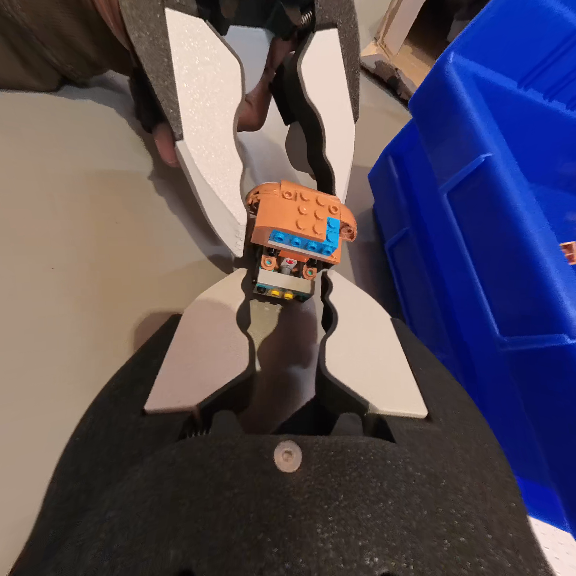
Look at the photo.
How far does the spot at column 240, row 413 lie from the point of view of this shot?
13.9 cm.
How far does the spot at column 253, row 113 lie from the point of view of this shot?
15.2 cm.
How far does the spot at column 523, row 344 lie from the point of view of this shot?
8.9 cm.
How far does the spot at column 416, row 165 lie from the point of view of this shot?
15.1 cm.
How far does the spot at column 494, row 429 lie from the point of view of this shot?
11.3 cm.
